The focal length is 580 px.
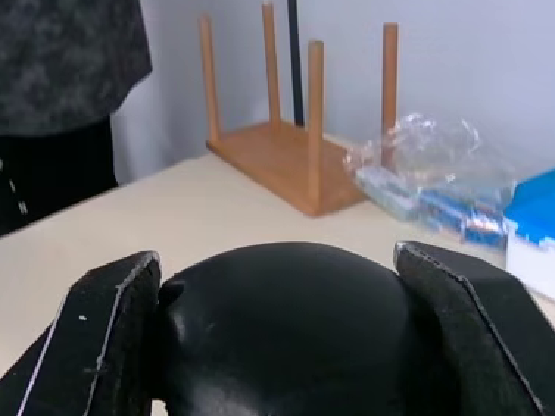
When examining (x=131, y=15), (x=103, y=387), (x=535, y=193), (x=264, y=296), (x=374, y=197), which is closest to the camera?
(x=103, y=387)

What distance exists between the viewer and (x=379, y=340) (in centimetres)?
7.7

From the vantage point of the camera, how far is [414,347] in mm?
78

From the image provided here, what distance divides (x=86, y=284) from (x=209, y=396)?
0.023 metres

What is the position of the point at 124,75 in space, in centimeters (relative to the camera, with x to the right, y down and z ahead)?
(-28.2, -24.3, 104.5)

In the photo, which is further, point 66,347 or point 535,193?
point 535,193

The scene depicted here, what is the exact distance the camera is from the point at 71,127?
0.982 m

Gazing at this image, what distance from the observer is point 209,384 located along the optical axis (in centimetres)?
7.2

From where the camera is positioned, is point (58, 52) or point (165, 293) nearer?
point (165, 293)

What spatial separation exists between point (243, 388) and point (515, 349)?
0.032 m

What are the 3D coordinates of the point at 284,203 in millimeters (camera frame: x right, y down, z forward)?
(7, -6, 799)

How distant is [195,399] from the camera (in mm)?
72

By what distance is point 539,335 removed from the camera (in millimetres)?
68

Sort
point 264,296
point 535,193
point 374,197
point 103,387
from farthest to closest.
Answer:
point 374,197, point 535,193, point 264,296, point 103,387

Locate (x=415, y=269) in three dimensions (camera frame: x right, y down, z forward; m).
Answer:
(0.021, 0.010, 0.093)

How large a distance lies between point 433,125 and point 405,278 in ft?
2.287

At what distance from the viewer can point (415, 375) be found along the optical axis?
0.076m

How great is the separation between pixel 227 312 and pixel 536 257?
0.562 meters

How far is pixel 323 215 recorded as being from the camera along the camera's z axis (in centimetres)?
75.9

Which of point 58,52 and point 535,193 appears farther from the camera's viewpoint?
point 58,52

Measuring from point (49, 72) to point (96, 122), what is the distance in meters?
0.133

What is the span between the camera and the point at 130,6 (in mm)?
1036
